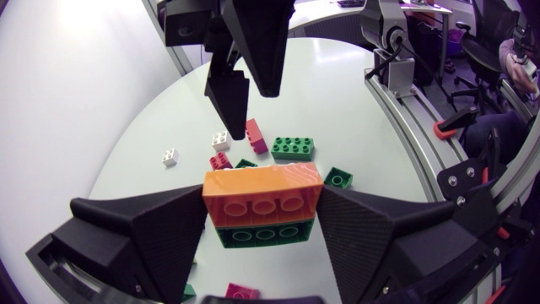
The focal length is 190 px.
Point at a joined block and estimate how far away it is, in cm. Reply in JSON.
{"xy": [265, 195], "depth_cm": 9.9}
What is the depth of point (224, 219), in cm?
10.5
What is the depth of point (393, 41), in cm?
20.8
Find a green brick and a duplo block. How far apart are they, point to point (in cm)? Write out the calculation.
Green brick: at (291, 148), depth ≈ 29.4 cm
Duplo block: at (254, 133), depth ≈ 32.8 cm
Offset in the image plane ≈ 6.3 cm
Depth offset = 32.8 − 29.4 = 3.4 cm
Straight-line distance = √(offset in the image plane² + depth offset²) = √(6.3² + 3.4²) = 7.2 cm
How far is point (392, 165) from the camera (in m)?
0.229
